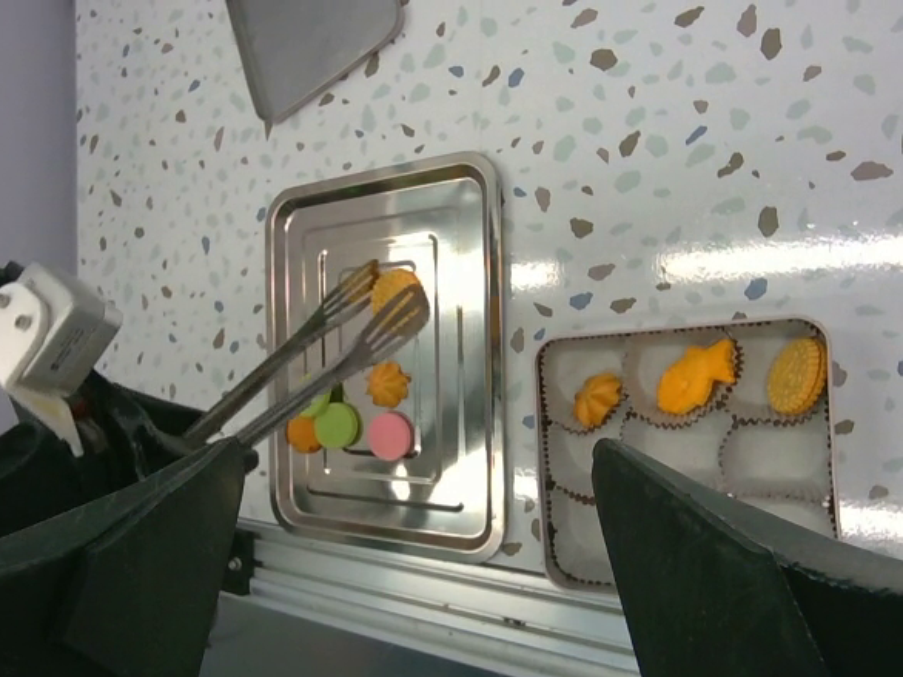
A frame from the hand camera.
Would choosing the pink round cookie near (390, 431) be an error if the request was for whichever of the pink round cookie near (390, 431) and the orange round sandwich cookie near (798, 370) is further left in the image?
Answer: no
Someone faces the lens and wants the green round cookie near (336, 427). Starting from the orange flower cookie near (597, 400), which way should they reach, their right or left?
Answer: right
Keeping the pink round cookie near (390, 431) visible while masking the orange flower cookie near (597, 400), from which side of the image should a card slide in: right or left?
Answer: right
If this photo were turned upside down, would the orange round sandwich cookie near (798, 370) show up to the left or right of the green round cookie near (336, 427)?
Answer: left
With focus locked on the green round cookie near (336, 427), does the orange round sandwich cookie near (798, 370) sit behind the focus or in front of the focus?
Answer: in front of the focus
